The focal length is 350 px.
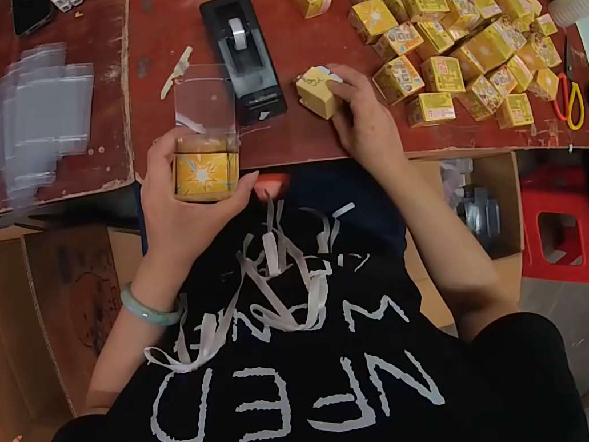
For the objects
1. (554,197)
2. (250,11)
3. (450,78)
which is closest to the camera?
(250,11)

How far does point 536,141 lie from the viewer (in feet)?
1.503

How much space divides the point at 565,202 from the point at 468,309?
91.7 cm

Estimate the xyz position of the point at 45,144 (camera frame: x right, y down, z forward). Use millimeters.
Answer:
(-320, -102, 363)

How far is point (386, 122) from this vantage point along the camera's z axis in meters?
0.368

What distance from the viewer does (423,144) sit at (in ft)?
1.452

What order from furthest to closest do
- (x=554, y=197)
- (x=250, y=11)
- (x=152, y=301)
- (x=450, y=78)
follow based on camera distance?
(x=554, y=197) → (x=450, y=78) → (x=250, y=11) → (x=152, y=301)

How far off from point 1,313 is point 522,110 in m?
1.031

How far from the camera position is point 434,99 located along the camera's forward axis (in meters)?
0.389

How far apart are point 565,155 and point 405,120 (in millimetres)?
1045

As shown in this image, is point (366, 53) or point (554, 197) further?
point (554, 197)

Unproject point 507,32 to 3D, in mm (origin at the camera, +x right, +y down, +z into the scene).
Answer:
(284, -246, 349)

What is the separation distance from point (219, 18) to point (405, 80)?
8.95 inches

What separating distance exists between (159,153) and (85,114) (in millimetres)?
212

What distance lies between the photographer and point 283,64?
0.422m

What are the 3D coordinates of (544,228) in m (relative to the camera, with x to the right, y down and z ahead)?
(1.095, 0.026, 1.244)

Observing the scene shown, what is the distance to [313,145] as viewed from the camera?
425 mm

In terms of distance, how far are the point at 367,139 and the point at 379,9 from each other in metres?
0.193

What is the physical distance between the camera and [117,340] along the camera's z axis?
0.316m

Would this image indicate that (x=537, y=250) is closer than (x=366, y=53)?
No

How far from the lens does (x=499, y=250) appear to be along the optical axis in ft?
3.067

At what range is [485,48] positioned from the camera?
36.7cm

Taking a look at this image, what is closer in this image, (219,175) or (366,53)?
(219,175)
